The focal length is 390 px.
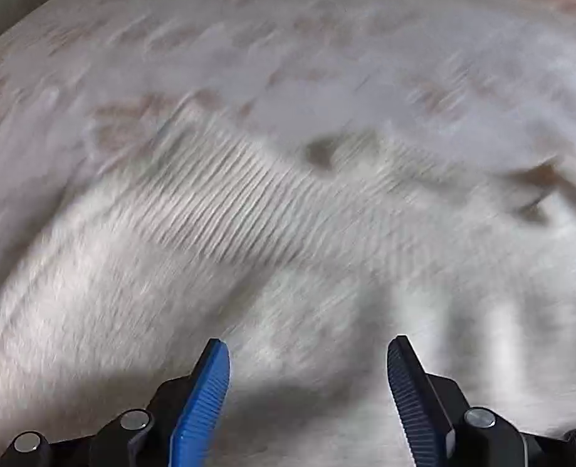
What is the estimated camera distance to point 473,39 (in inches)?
15.80

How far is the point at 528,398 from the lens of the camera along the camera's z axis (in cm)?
12.8

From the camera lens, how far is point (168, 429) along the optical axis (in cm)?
7.1

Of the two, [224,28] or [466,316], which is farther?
[224,28]

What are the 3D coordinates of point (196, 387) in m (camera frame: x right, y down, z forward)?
(-0.023, 0.038, 0.088)

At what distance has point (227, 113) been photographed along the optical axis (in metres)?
0.273

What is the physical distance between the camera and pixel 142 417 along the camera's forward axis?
7.3cm

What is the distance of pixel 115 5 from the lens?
0.442 metres

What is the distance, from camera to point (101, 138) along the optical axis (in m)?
0.255

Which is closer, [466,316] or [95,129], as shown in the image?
[466,316]

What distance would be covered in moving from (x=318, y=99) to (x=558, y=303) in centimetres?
22.0

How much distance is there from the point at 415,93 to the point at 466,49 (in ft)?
0.513

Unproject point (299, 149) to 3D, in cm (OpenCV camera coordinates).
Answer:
(0.7, -5.5, 24.7)

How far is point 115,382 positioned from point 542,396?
0.178 meters

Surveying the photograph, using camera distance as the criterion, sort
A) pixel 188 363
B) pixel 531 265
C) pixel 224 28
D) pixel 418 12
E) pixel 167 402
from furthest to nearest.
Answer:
pixel 418 12, pixel 224 28, pixel 531 265, pixel 188 363, pixel 167 402

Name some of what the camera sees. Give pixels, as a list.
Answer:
- cream knitted sweater (283, 277)

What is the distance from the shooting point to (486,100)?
302 mm

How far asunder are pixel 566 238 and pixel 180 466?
0.792 feet
